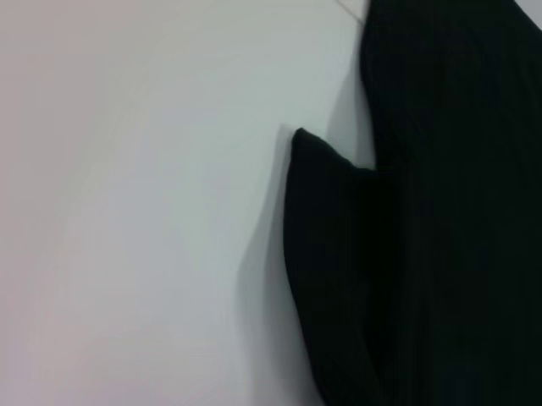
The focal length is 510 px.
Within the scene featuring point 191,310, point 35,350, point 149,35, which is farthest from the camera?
point 149,35

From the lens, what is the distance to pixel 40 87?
18.6 centimetres

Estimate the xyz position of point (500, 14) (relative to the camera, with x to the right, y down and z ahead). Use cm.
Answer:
(24.9, -20.2, 55.1)

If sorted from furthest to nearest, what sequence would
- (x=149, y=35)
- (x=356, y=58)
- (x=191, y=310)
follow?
(x=356, y=58) > (x=149, y=35) > (x=191, y=310)

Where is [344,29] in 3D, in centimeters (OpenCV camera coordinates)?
(5.2, -11.7, 34.4)

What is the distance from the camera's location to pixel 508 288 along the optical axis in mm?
334

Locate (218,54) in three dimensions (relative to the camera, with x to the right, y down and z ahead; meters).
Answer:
(-0.023, -0.074, 0.254)

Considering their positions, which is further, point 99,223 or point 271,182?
point 271,182

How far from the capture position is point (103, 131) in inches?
7.67

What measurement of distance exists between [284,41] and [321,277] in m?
0.141

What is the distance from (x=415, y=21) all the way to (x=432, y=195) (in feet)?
0.529

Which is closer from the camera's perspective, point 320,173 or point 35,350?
point 35,350

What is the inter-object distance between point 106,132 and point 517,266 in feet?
0.950

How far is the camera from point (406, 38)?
1.276 feet

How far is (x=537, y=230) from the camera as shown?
1.307 ft

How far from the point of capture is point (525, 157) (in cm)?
44.1

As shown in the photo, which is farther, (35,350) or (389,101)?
(389,101)

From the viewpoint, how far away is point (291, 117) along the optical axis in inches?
10.66

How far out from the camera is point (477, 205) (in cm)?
35.5

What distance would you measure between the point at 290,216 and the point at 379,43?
0.184 metres

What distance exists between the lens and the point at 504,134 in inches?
17.15

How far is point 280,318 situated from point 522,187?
28.9 cm

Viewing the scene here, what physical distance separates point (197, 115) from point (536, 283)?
272mm
